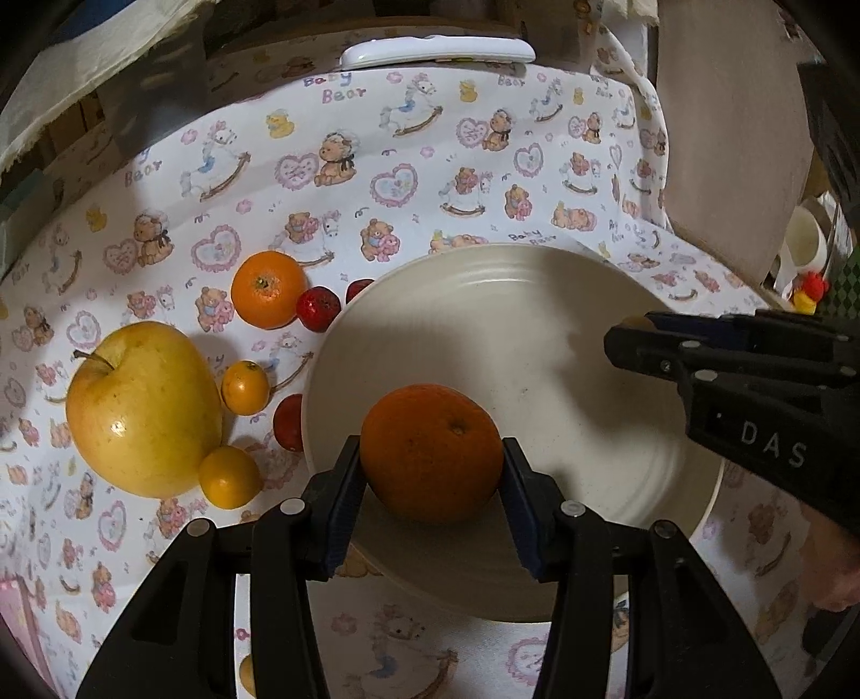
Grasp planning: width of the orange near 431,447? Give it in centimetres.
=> 4.5 cm
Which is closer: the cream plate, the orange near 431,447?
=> the orange
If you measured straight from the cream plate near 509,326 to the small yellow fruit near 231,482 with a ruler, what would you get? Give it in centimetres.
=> 15.8 cm
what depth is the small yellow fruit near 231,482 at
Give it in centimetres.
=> 11.4 cm
